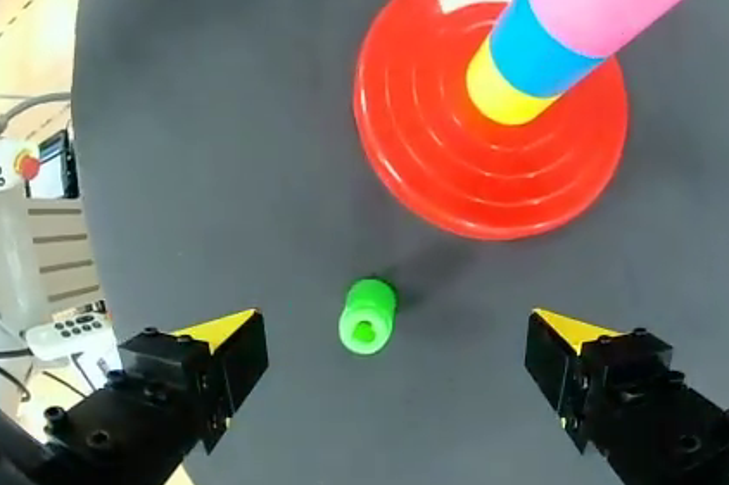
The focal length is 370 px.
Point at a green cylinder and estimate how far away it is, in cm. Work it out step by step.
Location: (368, 313)
Opposite edges: (340, 311), (395, 321)
Span in the image = sqrt((395 - 340)^2 + (321 - 311)^2) = 56 px
Physical span ≈ 2.5 cm
Depth = focal length * physical span / span in the image = 370 * 2.5 / 56 = 16.5 cm
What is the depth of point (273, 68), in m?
0.21
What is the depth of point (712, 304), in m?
0.21
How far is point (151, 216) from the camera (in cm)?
20.6
